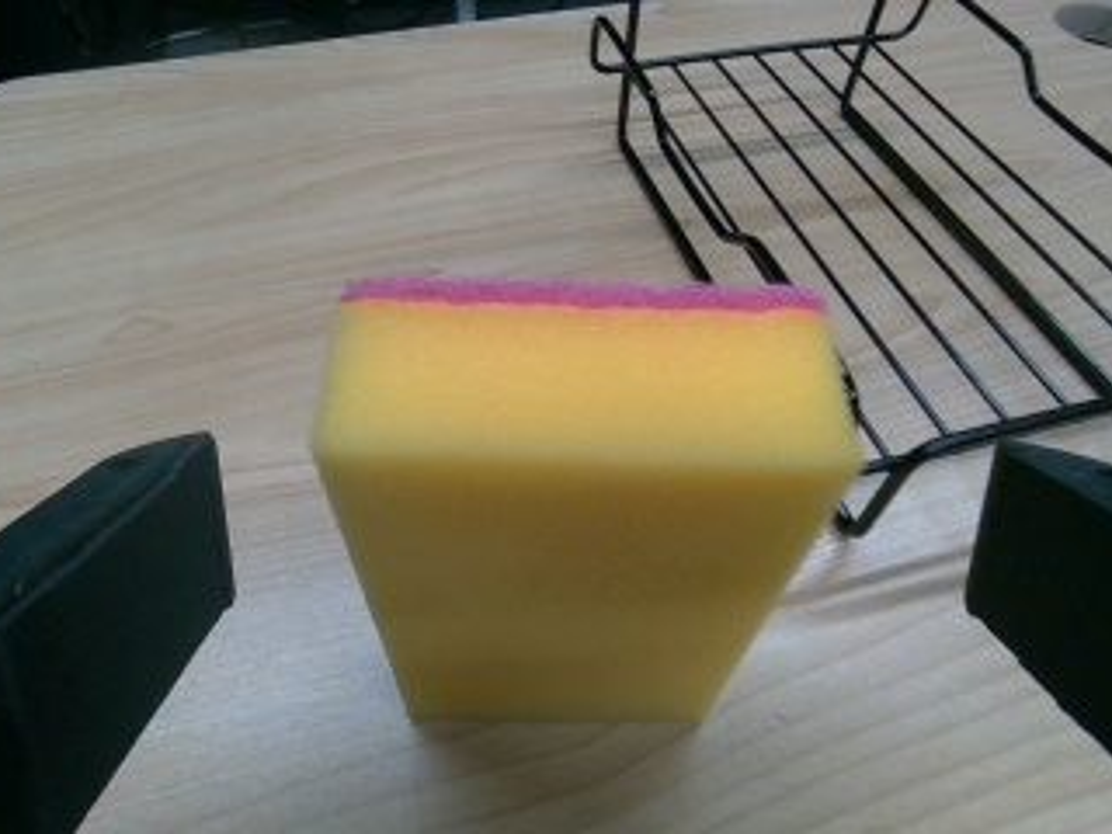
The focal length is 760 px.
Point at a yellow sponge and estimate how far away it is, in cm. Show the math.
Location: (585, 505)
Opposite edges: (331, 502), (835, 502)
Span in the image = 835 - 331 = 504 px
Physical span: about 6.9 cm
Distance from the camera = focal length * physical span / span in the image = 760 * 6.9 / 504 = 10.4 cm
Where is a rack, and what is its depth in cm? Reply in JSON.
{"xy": [933, 244], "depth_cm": 28.1}
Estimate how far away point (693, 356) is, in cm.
10.4
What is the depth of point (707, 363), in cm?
10.4
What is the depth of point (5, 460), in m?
0.220
